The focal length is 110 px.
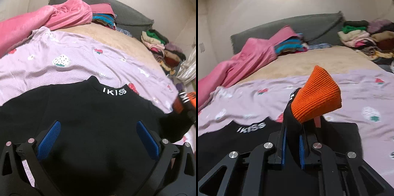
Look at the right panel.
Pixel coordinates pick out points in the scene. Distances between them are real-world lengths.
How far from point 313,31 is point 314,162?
6.487 ft

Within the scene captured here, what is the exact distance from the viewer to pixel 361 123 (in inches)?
10.88

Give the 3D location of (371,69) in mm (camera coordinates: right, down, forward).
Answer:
(512, -191, 615)

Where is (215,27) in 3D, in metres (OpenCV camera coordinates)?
(-1.932, -1.713, 1.806)

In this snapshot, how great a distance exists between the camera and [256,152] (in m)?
0.065

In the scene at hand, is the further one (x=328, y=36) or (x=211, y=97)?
(x=328, y=36)

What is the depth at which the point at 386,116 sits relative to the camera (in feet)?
0.874

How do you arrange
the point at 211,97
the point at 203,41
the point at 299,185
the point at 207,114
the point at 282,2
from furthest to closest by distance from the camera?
the point at 203,41 → the point at 282,2 → the point at 211,97 → the point at 207,114 → the point at 299,185

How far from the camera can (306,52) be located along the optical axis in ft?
4.562

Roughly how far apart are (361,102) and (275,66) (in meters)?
0.908

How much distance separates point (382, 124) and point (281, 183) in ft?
0.975

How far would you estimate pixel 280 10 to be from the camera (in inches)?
65.00

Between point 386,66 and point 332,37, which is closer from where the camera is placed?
point 386,66

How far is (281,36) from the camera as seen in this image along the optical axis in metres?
1.526

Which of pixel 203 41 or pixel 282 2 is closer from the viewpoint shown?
pixel 282 2

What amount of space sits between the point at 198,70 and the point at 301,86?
2.500m

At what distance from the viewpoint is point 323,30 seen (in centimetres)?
160.2

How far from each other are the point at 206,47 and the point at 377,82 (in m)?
3.114

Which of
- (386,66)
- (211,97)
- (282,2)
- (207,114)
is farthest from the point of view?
(282,2)

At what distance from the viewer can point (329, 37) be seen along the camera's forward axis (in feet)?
5.368

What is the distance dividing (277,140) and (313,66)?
829 mm

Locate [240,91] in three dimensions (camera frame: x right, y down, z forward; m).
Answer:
(-0.339, -0.037, 0.624)

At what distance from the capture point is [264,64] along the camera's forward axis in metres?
1.173
